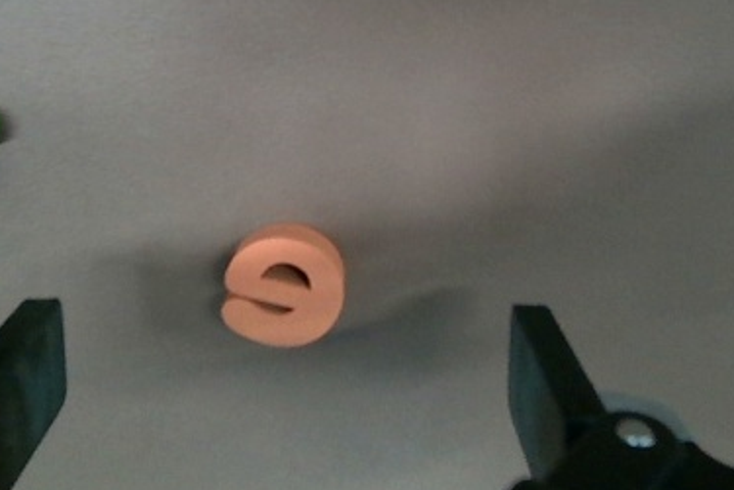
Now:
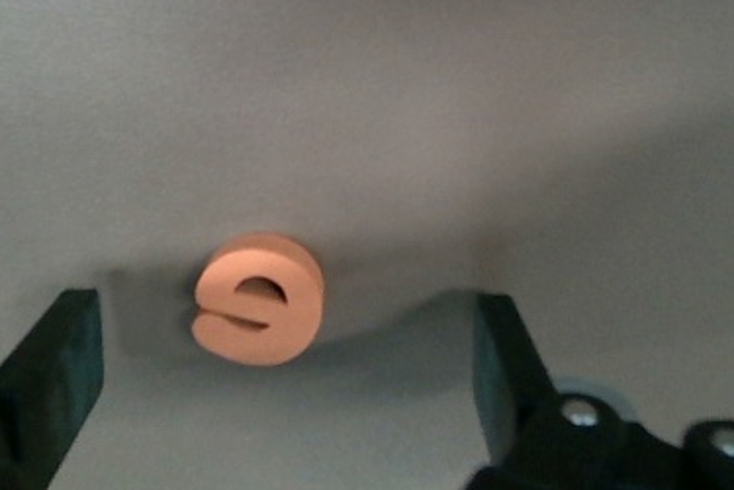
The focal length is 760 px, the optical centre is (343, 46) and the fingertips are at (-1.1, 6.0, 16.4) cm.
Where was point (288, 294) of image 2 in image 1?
[311, 280]
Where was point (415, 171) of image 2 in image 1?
[431, 163]
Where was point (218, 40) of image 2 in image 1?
[247, 42]
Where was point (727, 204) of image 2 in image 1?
[725, 192]
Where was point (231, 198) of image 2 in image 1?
[258, 190]
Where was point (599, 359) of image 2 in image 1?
[605, 337]
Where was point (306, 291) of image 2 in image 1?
[328, 276]
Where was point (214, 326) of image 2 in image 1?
[242, 310]
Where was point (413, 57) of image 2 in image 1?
[430, 58]
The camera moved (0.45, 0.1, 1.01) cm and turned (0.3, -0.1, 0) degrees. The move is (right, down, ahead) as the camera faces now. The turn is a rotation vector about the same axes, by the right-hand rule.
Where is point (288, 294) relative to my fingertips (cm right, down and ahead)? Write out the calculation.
Same point in image 1: (311, 280)
Lens distortion: small
Without the rotation = (311, 280) rotated by (-0.3, 0.1, 0) degrees = (312, 284)
Disparity in x = 312 − 288 = 24 px
Pixels from centre = 312 − 343 = -31 px
Depth = (focal length × move right − pixels from centre × move ahead) ÷ disparity = (760 × 0.45 − (-31) × 1.01) ÷ 24 = (342 − (-31.31)) ÷ 24 = 373.31 ÷ 24 = 15.6 cm
Right of the camera = (x − centre x) × depth ÷ focal length = (288 − 343) × 15.6 ÷ 760 = -1.1 cm
Down from the camera = (y − centre y) × depth ÷ focal length = (294 − 46) × 15.6 ÷ 760 = 5.1 cm
Offset = (right, down, depth) − fingertips = (-1.1, 5.1, 15.6) − (-1.1, 6.0, 16.4) = (0.0, -0.9, -0.8) cm
Between the fingers? yes
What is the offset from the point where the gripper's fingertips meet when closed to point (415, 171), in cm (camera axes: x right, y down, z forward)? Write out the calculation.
Same point in image 1: (431, 163)
Lens distortion: small
Without the rotation = (431, 163) rotated by (-0.3, 0.1, 0) degrees = (432, 167)
Disparity in x = 432 − 415 = 17 px
Pixels from centre = 432 − 343 = 89 px
Depth = (focal length × move right − pixels from centre × move ahead) ÷ disparity = (760 × 0.45 − 89 × 1.01) ÷ 17 = (342 − 89.89) ÷ 17 = 252.11 ÷ 17 = 14.8 cm
Right of the camera = (x − centre x) × depth ÷ focal length = (415 − 343) × 14.8 ÷ 760 = 1.4 cm
Down from the camera = (y − centre y) × depth ÷ focal length = (171 − 46) × 14.8 ÷ 760 = 2.4 cm
Offset = (right, down, depth) − fingertips = (1.4, 2.4, 14.8) − (-1.1, 6.0, 16.4) = (2.5, -3.6, -1.6) cm
Between the fingers? no
